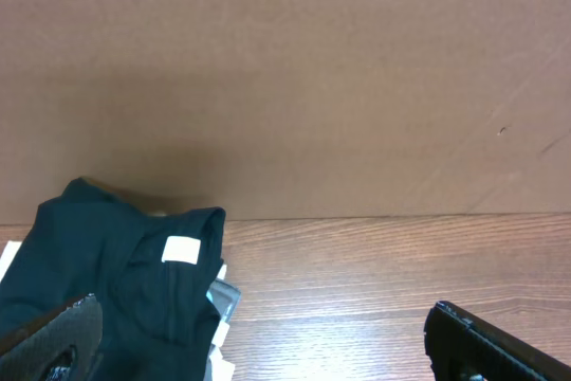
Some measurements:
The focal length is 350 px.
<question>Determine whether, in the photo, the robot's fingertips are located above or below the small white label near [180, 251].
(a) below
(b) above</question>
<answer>(a)</answer>
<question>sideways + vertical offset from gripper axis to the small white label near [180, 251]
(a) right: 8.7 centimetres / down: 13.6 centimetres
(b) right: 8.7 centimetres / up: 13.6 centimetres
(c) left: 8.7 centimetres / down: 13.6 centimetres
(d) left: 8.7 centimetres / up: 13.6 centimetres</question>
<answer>(c)</answer>
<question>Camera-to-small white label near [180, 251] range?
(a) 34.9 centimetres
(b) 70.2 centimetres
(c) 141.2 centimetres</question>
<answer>(a)</answer>
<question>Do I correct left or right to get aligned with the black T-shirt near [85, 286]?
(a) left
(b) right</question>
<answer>(a)</answer>
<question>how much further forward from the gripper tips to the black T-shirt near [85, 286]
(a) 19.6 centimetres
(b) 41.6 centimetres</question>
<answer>(a)</answer>
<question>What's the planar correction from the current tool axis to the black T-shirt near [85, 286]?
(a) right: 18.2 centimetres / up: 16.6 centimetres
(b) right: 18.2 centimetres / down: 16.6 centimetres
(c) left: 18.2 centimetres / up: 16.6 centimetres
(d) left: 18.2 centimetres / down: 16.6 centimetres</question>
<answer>(d)</answer>
